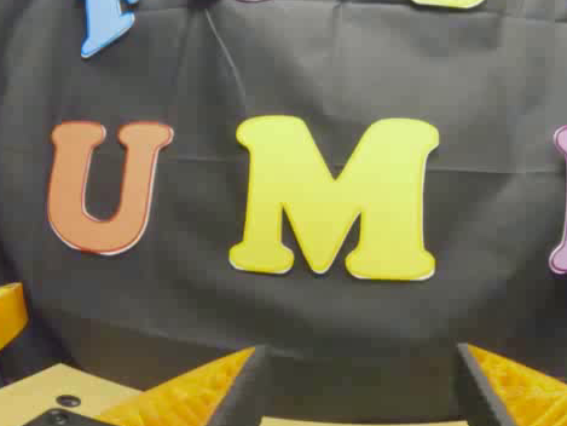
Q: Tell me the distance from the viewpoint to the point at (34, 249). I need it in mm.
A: 750 mm.
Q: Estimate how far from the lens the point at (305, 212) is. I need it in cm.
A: 65.9 cm.
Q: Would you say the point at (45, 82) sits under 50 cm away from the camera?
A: No.
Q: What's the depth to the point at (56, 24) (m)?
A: 0.810 m.
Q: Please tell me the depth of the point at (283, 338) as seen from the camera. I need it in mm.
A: 656 mm.
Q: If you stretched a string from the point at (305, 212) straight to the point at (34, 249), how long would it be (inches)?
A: 24.6 in.
